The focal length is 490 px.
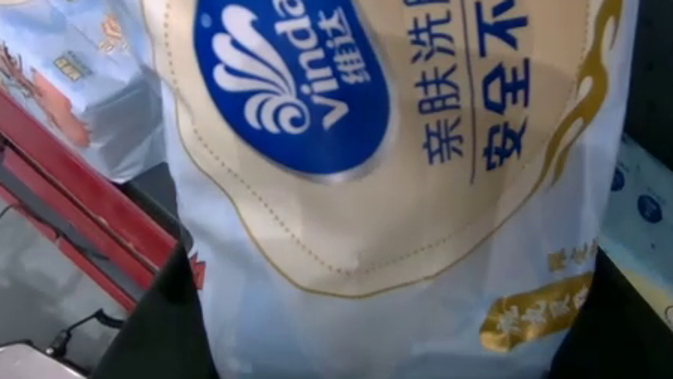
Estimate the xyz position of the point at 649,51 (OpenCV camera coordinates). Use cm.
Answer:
(22.3, -9.8, 34.4)

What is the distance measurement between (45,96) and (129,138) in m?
0.054

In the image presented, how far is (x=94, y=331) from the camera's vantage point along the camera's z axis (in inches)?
42.26

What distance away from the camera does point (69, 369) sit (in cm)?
91.4

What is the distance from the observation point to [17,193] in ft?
3.634

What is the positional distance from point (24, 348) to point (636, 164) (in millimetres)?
1019

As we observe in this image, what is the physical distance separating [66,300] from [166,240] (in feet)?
3.110

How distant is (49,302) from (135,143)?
0.990 metres

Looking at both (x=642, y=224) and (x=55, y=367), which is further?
(x=55, y=367)

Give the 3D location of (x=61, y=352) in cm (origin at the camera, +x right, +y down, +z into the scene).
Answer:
(-53.6, 31.9, 96.0)

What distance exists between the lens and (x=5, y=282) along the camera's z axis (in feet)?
3.696

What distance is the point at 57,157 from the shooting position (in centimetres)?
37.1

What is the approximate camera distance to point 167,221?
35.5 centimetres

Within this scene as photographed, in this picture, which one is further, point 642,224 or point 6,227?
point 6,227

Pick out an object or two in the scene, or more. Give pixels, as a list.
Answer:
- pack (397, 132)

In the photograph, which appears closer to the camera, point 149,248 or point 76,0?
point 76,0

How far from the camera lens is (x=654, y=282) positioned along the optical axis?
0.301 m

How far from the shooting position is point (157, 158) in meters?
0.364
